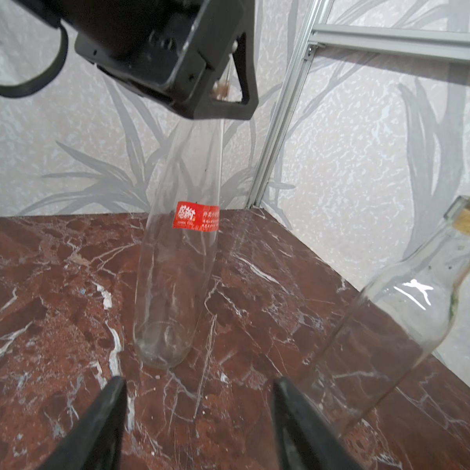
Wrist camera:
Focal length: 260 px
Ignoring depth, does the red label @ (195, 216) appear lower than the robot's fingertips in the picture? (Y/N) N.
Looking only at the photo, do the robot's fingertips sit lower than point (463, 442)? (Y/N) N.
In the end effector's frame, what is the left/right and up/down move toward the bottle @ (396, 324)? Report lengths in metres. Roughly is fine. You'd move 0.14 metres right and 0.05 metres down.
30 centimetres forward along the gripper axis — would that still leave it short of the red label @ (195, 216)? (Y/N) N
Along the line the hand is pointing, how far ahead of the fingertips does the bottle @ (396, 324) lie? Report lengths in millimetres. Around 82 millimetres forward.
